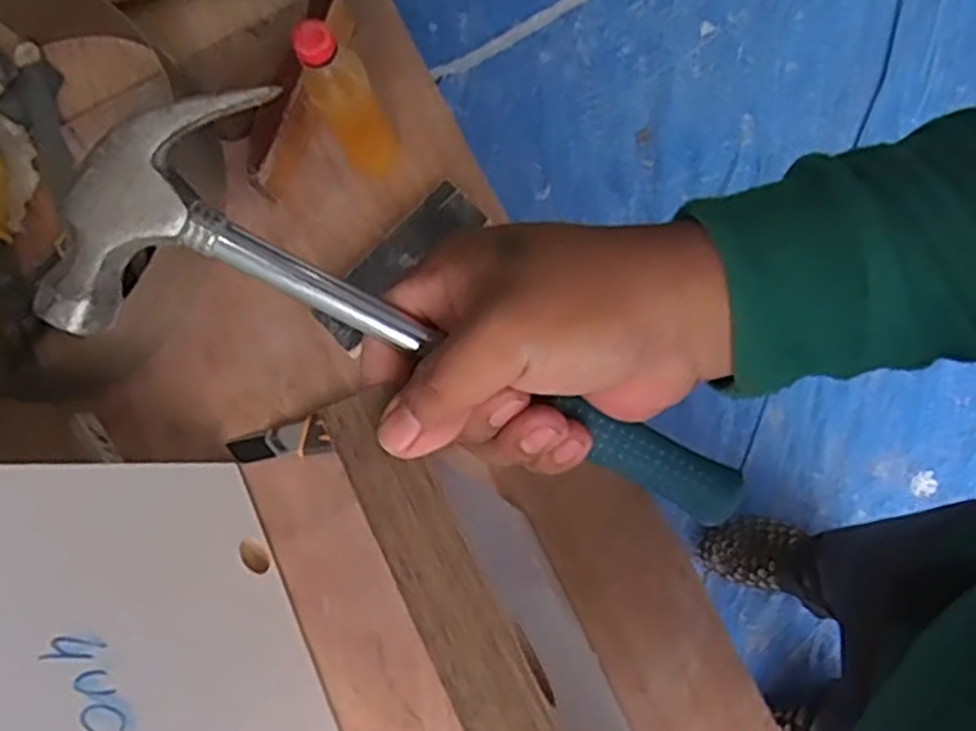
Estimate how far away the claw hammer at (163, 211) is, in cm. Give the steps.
Edge pixels: (45, 272), (743, 478)
Physical size parallel to the image plane: about 26.4 cm
Size in pixels = sqrt((743 - 45)^2 + (478 - 272)^2) = 728 px
Focal length: about 820 px
Depth = focal length * physical size / size in pixels = 820 * 26.4 / 728 = 29.7 cm
